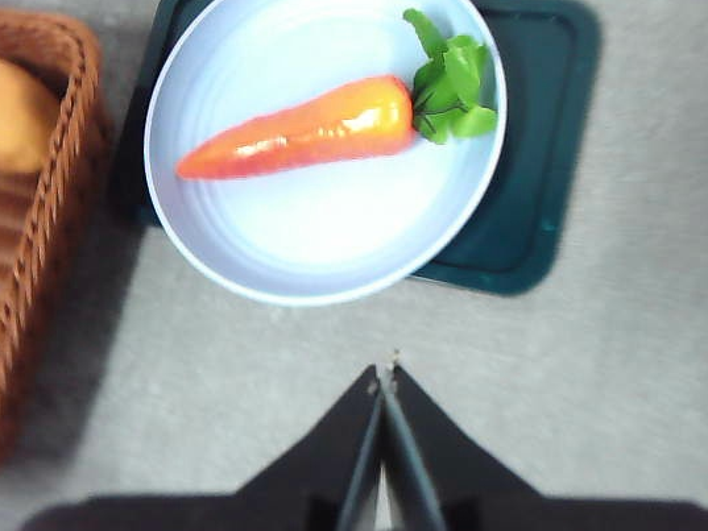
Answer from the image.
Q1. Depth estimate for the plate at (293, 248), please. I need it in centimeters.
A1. 33.1 cm

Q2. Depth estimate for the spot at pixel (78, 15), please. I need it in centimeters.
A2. 41.1 cm

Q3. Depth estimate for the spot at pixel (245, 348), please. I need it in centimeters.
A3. 33.9 cm

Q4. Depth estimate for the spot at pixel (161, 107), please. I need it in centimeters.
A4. 33.9 cm

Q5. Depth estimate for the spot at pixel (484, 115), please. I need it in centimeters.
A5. 27.8 cm

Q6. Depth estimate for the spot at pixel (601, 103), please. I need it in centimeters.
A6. 30.2 cm

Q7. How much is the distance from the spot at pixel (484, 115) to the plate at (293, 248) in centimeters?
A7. 12.5 cm

